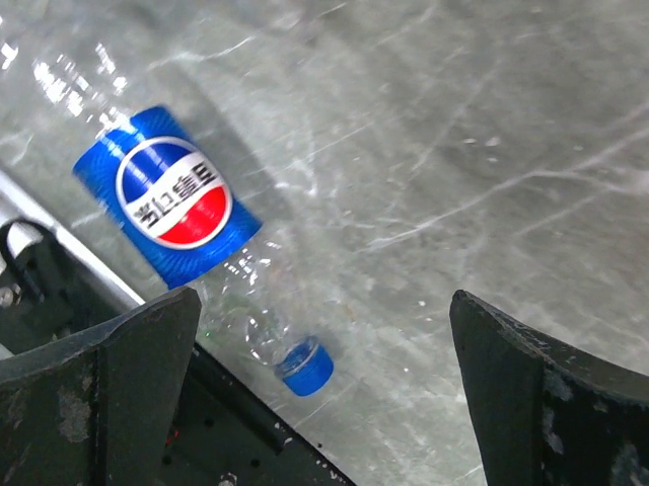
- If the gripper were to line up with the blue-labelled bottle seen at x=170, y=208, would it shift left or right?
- Left.
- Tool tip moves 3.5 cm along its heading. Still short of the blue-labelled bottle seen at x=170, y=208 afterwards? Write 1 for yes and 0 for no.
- 1
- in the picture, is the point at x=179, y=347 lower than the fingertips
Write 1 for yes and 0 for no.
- 1.
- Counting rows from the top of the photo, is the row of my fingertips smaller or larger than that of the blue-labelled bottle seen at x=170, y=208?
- Larger.
